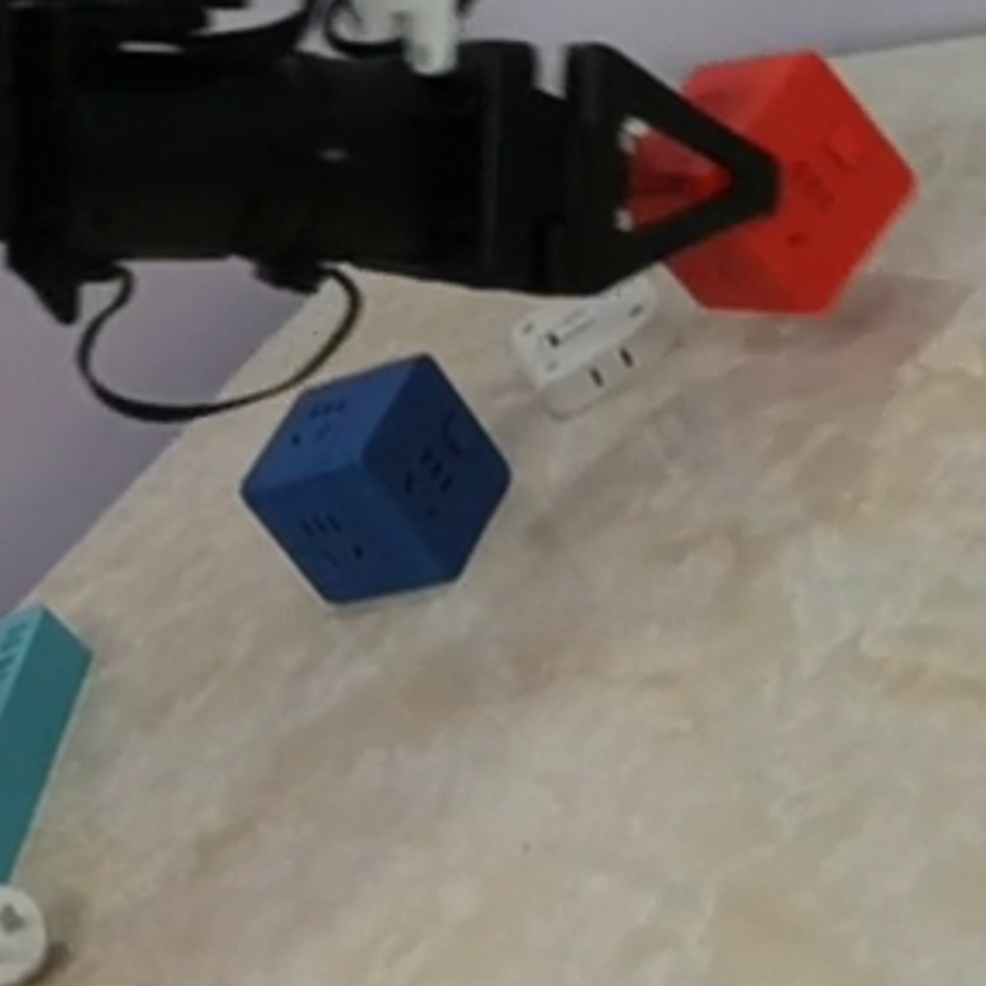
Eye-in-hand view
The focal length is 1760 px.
If the red cube @ column 846, row 184 shifted slightly right in the frame, would the horizontal distance between the red cube @ column 846, row 184 and the blue cube socket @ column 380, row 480 shrink?

no

If a robot mixed up left and right and fetched what it thought was the left one of the blue cube socket and the red cube @ column 846, row 184 in this image, which would it bring, the blue cube socket or the red cube @ column 846, row 184?

the red cube

Scanning this photo from top to bottom, which do you reach first, the red cube @ column 846, row 184 or the blue cube socket?

the red cube

With image rows numbered from the top starting at zero, is the row number of the blue cube socket smaller than that of the red cube @ column 846, row 184?

no

